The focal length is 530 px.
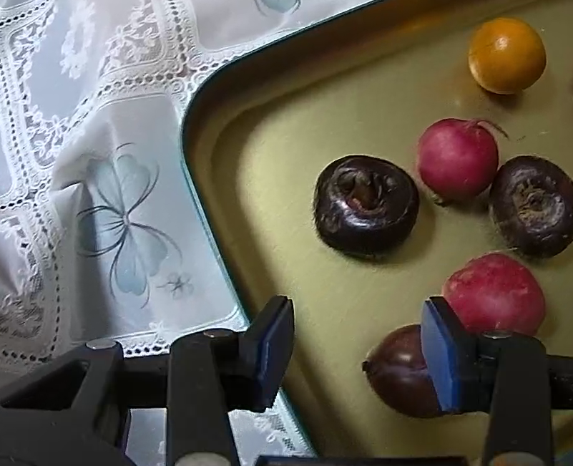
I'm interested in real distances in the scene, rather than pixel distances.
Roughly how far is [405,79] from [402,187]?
6.8cm

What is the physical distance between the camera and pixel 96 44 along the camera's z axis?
0.26 metres

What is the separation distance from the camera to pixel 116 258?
0.865 feet

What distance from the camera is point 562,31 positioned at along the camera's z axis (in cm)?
25.2

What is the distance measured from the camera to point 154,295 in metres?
0.24

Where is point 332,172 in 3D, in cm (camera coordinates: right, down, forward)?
(1.9, -2.5, 22.0)

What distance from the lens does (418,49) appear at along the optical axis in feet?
0.83

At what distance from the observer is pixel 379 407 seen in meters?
0.21

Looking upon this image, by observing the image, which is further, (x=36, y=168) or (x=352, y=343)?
(x=36, y=168)

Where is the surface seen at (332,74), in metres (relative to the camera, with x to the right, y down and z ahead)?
(0.022, -0.077, 0.252)

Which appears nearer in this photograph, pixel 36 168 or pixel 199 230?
pixel 199 230

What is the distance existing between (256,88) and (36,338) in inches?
6.30

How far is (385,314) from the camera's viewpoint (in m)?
0.22

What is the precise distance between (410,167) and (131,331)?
157mm

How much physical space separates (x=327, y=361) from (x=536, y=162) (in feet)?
0.41

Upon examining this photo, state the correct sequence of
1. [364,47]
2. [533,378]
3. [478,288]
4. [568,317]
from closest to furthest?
1. [533,378]
2. [478,288]
3. [568,317]
4. [364,47]

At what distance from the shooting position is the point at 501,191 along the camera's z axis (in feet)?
0.70

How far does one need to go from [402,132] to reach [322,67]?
0.164 ft

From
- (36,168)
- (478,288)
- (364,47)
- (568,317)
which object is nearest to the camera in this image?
(478,288)

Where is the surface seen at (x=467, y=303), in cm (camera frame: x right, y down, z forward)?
(6.7, 2.8, 19.3)

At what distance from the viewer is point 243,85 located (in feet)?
0.79

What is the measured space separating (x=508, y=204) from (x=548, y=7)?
135mm
